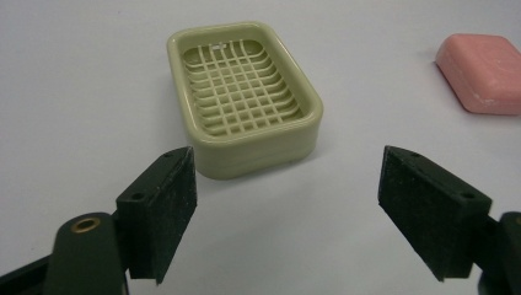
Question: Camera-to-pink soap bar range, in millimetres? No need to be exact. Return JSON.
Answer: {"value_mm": 211}

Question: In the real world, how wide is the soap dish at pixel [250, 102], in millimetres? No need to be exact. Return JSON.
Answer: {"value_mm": 83}

